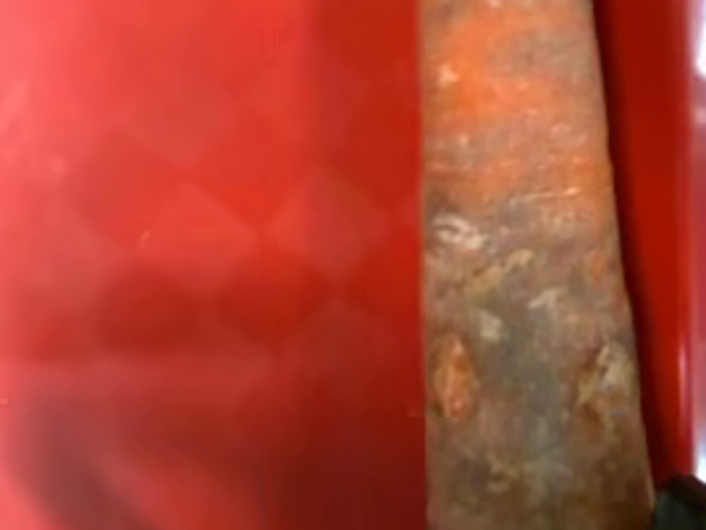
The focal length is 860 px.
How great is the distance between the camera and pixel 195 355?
11.9 cm

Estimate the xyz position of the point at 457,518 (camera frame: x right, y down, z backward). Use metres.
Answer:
(0.012, 0.030, -0.105)

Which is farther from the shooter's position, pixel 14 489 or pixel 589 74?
pixel 14 489

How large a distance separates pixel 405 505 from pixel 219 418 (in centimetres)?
3.1

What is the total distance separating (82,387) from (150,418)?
0.011 metres

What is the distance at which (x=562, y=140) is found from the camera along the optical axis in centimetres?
9.6

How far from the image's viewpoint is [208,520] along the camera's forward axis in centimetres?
12.7

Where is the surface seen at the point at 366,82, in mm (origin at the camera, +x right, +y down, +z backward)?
(1, -24, -111)

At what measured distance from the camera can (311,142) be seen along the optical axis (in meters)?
0.112

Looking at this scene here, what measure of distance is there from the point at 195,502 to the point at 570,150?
0.073m

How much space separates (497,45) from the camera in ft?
0.311

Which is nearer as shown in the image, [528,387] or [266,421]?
[528,387]

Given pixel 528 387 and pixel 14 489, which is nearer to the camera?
pixel 528 387

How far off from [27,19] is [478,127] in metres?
0.058

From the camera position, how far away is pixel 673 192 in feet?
0.342

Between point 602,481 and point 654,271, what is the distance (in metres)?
0.026

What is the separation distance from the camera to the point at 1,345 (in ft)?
0.380

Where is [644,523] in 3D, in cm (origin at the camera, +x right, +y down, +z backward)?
(3.3, 3.0, -10.3)

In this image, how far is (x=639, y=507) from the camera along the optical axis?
0.103 m

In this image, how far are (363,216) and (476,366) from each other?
27 millimetres

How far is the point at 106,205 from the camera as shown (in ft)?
0.367
